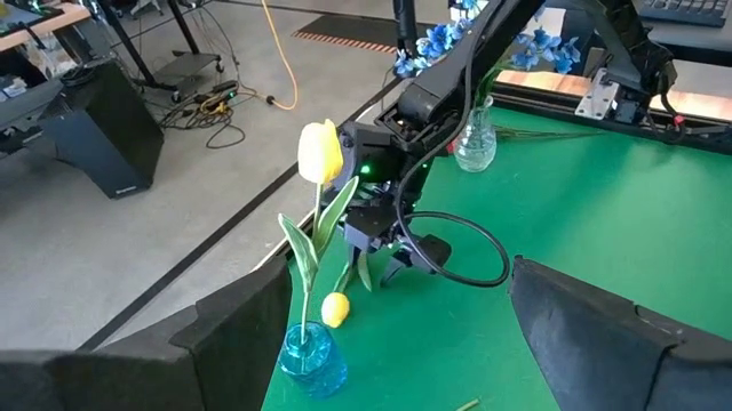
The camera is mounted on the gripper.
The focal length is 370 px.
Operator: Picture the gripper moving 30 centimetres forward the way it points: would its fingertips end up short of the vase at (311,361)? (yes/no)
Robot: No
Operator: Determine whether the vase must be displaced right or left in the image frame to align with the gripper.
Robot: right
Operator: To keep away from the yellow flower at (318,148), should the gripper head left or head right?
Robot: right
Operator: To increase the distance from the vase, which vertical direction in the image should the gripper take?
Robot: up
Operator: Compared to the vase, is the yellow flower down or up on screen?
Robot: up
